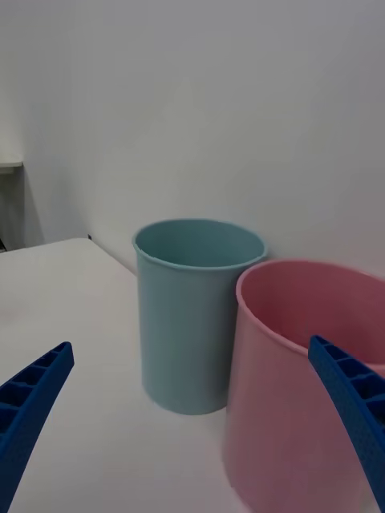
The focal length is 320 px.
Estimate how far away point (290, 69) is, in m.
0.343
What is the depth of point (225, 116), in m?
0.430
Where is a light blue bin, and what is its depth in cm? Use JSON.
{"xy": [188, 303], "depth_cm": 33.7}
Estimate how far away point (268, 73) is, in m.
0.365
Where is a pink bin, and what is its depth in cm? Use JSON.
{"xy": [282, 437], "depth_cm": 25.8}
